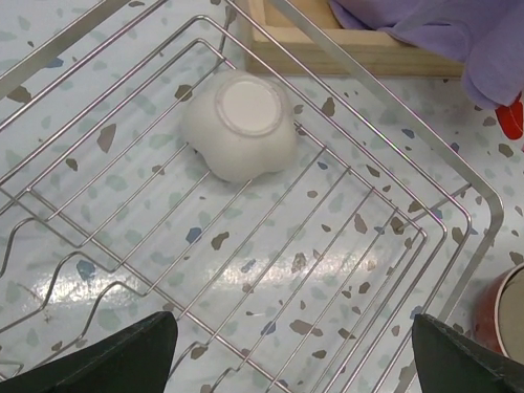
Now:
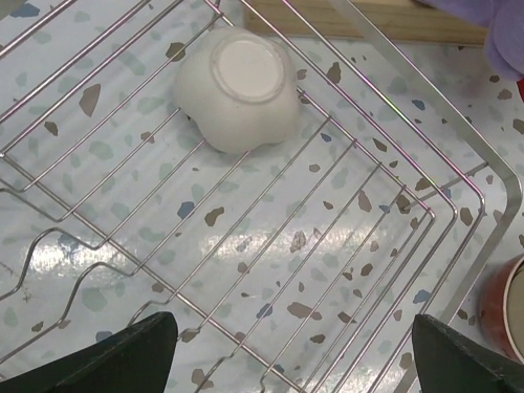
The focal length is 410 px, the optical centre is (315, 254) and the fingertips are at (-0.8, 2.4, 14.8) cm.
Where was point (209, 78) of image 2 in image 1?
[214, 116]
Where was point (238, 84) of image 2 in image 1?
[240, 120]
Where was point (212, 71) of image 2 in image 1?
[216, 109]
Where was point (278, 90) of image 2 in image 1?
[276, 124]
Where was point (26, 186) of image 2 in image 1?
[50, 216]
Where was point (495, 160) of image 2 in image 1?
[477, 182]
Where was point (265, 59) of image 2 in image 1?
[264, 97]
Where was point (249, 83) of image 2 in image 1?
[250, 118]
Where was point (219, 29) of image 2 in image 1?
[223, 72]
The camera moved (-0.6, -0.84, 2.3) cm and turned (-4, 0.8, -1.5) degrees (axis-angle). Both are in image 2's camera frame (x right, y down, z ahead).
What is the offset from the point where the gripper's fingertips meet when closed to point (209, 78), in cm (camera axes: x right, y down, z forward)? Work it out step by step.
Same point in image 1: (214, 116)
Lens distortion: small
Corrected for the turn = (214, 116) rotated by (4, -0.8, 1.5) degrees = (209, 80)
Shift in y = 80 − 78 = 2 px, too small to triangulate
Depth ≈ 28.1 cm
Right of the camera ≈ -7.4 cm
Down from the camera ≈ -12.2 cm
From the fingertips = (right, down, depth) − fingertips = (-7.4, -12.2, 28.1) − (-0.8, 2.4, 14.8) = (-6.6, -14.6, 13.3) cm
Would closing now pinch that exact spot? no
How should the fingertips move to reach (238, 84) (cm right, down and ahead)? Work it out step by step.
Same point in image 1: (240, 120)
Lens distortion: small
Corrected for the turn = (240, 120) rotated by (4, -0.8, 1.5) degrees = (236, 85)
Shift in x = 236 − 238 = -2 px, too small to triangulate
Depth ≈ 28.4 cm
Right of the camera = (x − centre x) × depth ÷ focal length = (238 − 315) × 28.4 ÷ 410 = -5.3 cm
Down from the camera = (y − centre y) × depth ÷ focal length = (84 − 254) × 28.4 ÷ 410 = -11.8 cm
From the fingertips = (right, down, depth) − fingertips = (-5.3, -11.8, 28.4) − (-0.8, 2.4, 14.8) = (-4.5, -14.2, 13.6) cm
Would closing now pinch that exact spot? no
